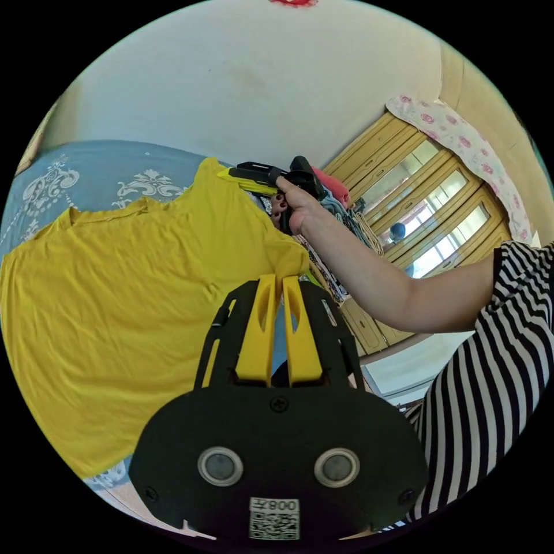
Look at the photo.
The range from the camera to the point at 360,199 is 48.9 inches.
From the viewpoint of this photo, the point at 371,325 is 58.0 inches away.
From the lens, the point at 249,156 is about 33.9 inches away.
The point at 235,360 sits 2.6 inches from the camera.
